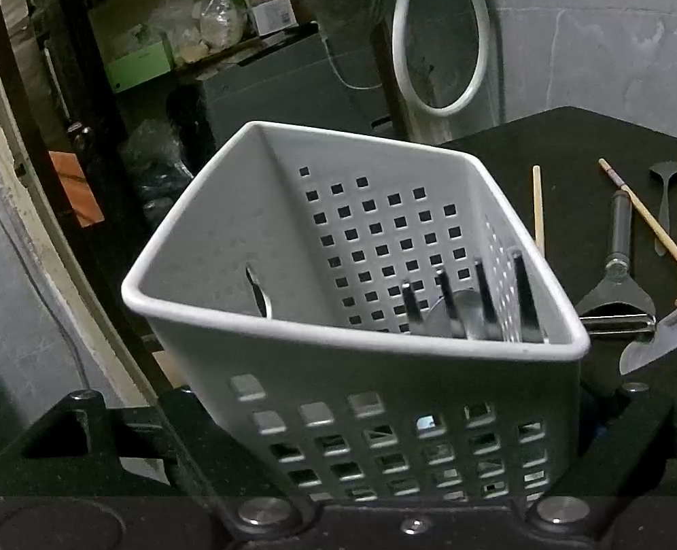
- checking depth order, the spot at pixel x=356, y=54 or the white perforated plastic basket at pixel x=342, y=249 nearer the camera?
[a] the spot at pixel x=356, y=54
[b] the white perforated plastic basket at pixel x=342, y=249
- b
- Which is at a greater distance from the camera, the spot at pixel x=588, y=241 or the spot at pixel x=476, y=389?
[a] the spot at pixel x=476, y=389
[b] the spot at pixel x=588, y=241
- b
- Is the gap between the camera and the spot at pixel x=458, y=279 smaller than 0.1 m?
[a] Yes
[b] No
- b
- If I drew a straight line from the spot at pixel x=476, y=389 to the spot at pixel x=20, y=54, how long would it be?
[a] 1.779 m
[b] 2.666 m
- a
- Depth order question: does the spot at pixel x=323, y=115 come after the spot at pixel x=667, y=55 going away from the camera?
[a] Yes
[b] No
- a
